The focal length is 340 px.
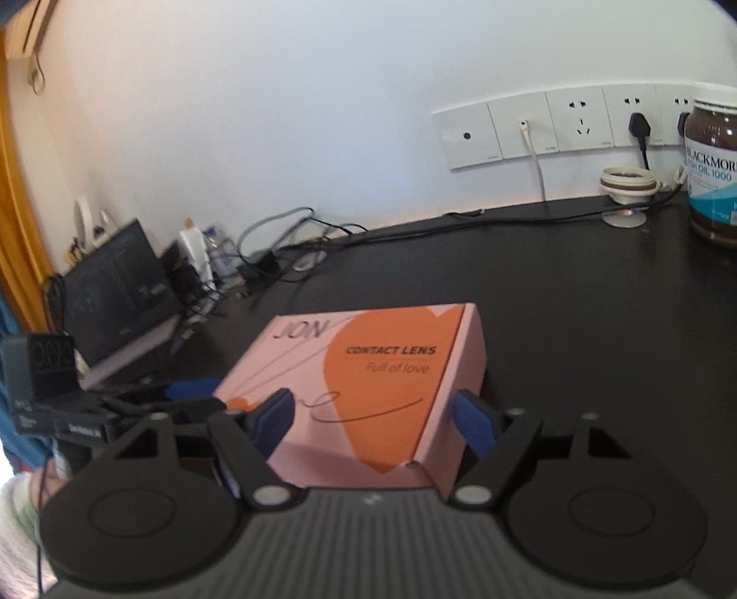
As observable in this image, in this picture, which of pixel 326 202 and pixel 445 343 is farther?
pixel 326 202

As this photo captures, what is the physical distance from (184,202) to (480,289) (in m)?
0.798

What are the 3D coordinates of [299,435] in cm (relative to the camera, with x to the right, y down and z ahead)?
(-3.7, 6.3, 16.8)

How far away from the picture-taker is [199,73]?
20.23 inches

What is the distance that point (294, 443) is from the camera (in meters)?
0.165

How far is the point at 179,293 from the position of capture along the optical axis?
2.446 ft

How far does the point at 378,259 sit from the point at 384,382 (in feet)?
1.026

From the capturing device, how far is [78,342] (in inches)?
25.41

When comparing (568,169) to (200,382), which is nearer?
(200,382)

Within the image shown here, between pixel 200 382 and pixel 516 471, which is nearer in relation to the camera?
pixel 516 471

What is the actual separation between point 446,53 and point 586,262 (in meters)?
0.340

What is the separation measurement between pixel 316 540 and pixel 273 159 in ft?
2.188

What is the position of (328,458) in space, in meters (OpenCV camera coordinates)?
(-0.020, 0.069, 0.154)

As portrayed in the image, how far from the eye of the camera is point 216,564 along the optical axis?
35 mm

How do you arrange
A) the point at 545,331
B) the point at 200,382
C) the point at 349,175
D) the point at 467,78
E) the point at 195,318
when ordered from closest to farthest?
the point at 545,331 < the point at 200,382 < the point at 467,78 < the point at 349,175 < the point at 195,318

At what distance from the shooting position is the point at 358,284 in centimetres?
43.4

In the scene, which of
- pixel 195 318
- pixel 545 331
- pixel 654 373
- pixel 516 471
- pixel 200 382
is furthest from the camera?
pixel 195 318

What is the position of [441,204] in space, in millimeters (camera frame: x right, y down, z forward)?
(112, -177, 520)

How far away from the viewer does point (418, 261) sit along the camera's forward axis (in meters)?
0.422

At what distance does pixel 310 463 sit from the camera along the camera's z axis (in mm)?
164

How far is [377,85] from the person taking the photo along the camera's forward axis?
0.434 metres

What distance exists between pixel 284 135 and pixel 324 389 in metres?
0.530

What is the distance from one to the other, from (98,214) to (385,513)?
1317 mm
